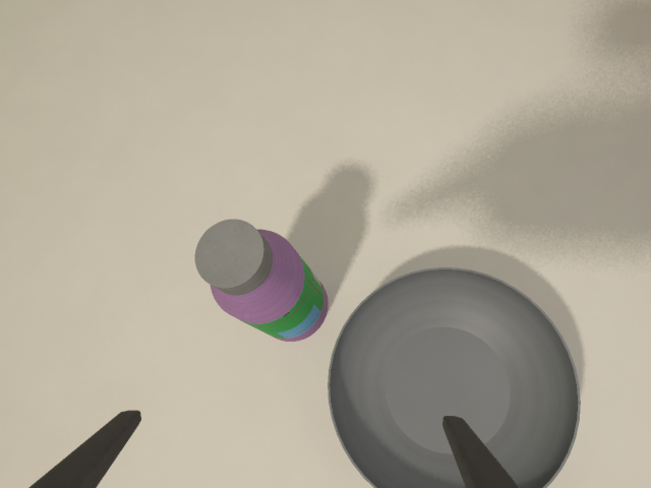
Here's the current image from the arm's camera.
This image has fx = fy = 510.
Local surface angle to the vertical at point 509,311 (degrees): 47
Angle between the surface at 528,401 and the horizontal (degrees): 27
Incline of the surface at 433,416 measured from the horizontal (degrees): 0
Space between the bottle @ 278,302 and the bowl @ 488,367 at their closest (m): 0.018
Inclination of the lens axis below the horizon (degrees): 69
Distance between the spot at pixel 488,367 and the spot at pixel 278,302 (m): 0.124
